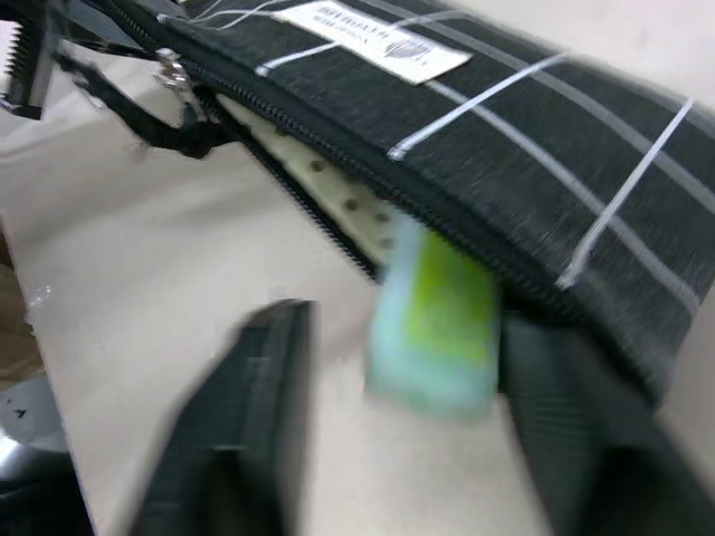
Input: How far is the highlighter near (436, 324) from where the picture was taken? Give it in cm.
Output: 8.4 centimeters
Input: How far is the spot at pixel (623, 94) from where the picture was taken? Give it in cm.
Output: 12.0 centimeters
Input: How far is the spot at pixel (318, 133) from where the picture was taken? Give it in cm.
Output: 9.7 centimeters
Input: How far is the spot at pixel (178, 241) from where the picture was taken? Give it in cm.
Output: 20.9 centimeters
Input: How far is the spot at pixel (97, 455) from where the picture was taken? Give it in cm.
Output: 18.1 centimeters
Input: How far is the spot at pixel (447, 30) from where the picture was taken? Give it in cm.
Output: 13.0 centimeters
